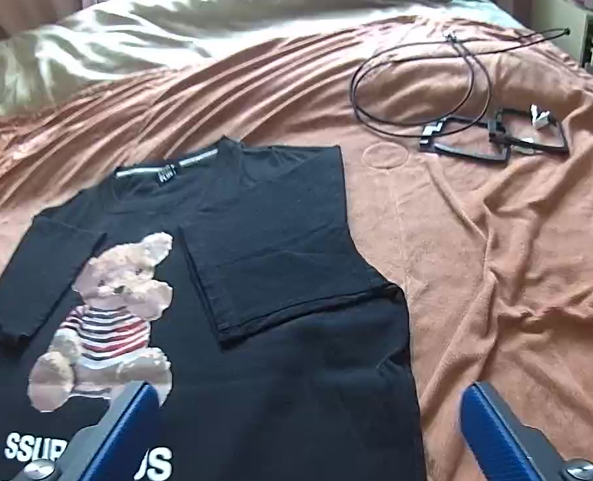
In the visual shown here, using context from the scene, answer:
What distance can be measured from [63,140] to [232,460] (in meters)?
0.69

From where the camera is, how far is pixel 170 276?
0.44 metres

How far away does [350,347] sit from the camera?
33.2 centimetres

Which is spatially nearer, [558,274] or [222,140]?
[558,274]

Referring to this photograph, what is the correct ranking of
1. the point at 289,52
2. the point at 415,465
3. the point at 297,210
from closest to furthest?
the point at 415,465
the point at 297,210
the point at 289,52

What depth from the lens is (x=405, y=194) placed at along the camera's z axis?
0.46 metres

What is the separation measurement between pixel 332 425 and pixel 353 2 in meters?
0.92

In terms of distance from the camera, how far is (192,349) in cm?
36.6

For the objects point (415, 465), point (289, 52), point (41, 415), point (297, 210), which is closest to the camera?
point (415, 465)

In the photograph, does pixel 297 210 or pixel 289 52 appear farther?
pixel 289 52

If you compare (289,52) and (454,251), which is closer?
(454,251)

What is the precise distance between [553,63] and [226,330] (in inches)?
27.71

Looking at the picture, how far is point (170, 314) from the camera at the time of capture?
404 mm

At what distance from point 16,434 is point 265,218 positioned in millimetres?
371

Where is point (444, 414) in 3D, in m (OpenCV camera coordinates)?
(0.110, 0.128, 0.277)

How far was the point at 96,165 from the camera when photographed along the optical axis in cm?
64.4

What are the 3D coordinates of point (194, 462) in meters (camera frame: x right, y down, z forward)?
(-0.081, 0.171, 0.284)

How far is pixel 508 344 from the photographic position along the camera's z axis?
0.30 meters

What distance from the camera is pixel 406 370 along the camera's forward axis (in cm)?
30.8

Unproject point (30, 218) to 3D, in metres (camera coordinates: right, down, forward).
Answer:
(-0.463, -0.048, 0.619)

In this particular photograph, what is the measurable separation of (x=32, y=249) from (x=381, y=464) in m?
0.56

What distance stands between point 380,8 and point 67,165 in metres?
0.75

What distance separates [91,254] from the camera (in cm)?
50.0
